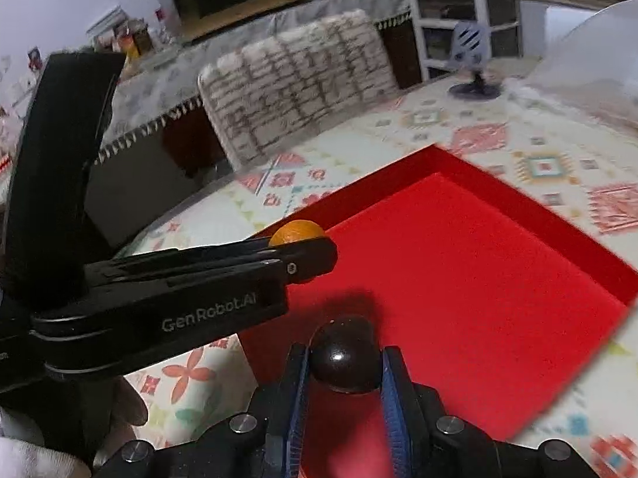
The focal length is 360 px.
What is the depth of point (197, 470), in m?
0.062
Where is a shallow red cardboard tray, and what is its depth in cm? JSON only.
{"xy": [497, 300], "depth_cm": 22.9}
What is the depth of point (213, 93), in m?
0.559
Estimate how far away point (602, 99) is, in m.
0.353
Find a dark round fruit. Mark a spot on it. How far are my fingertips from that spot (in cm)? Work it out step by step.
Where the fingertips would meet: pixel (343, 361), depth ≈ 12.9 cm
Dark round fruit: pixel (344, 358), depth ≈ 11.7 cm
Forward = object depth - fingertip depth = 11.7 - 12.9 = -1.2 cm
Right of the fingertips ≈ 0.0 cm
Down from the fingertips ≈ -0.4 cm
Straight-line distance = √(forward² + right² + down²) = √((-1.2)² + 0.0² + (-0.4)²) = 1.3 cm
